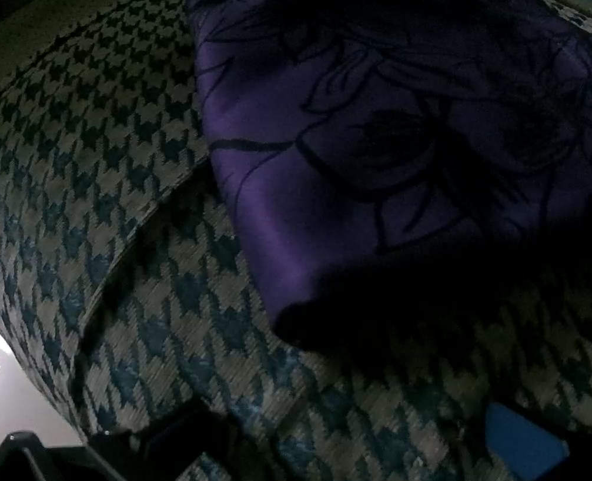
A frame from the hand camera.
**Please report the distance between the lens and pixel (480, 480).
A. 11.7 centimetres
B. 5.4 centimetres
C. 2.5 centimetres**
A

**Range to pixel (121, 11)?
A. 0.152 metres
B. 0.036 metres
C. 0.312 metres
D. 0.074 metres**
C

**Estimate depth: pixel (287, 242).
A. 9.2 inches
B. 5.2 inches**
B

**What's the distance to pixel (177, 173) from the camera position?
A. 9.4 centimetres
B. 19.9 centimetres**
B

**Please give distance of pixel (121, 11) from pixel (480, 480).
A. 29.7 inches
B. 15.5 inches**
B

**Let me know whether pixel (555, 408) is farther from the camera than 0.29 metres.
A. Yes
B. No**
B

